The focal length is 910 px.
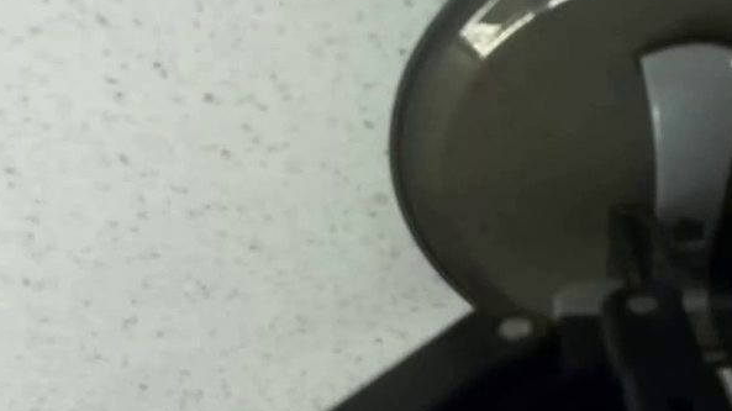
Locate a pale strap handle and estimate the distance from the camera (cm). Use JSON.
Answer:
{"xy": [699, 99], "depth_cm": 14.7}

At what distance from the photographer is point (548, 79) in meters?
0.156

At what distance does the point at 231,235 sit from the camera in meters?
0.208

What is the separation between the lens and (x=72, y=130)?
196mm

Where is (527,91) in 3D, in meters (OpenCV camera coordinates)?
(0.029, -0.020, 0.158)

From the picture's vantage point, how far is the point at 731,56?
0.143 metres

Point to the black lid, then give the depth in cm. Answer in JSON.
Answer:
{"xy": [521, 163], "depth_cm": 16.7}

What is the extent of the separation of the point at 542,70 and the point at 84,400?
161 mm

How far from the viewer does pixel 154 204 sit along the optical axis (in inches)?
8.09

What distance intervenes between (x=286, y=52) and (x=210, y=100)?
2.1 cm

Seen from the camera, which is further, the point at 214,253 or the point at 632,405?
the point at 214,253

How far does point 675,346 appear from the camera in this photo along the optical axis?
0.364ft

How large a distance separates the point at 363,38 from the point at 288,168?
0.036 metres

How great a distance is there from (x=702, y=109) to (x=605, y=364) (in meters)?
0.054

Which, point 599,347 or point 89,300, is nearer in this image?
point 599,347

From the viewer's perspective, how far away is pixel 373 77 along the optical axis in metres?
0.174

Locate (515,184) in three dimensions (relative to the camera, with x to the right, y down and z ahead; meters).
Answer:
(0.028, -0.004, 0.169)

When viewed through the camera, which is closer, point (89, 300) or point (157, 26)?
point (157, 26)

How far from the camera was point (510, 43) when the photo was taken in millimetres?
154
